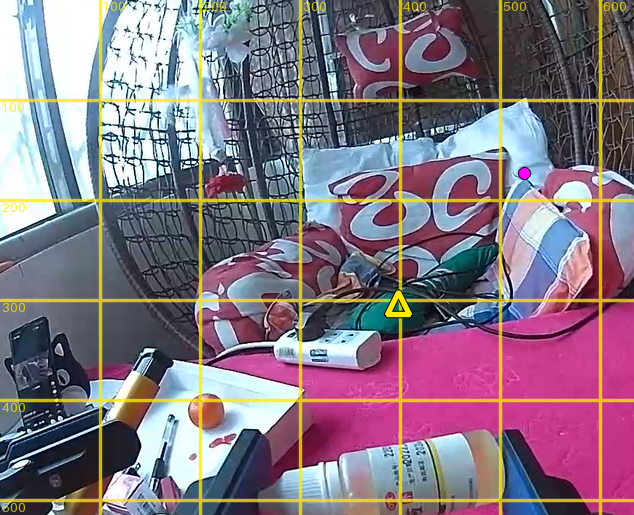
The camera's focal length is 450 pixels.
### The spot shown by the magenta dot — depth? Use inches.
The depth of the spot shown by the magenta dot is 33.1 inches.

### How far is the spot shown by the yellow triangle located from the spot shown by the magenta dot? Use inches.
Straight-line distance, the spot shown by the yellow triangle to the spot shown by the magenta dot: 17.2 inches.

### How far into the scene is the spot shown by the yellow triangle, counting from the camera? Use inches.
In camera coordinates, the spot shown by the yellow triangle has a depth of 25.1 inches.

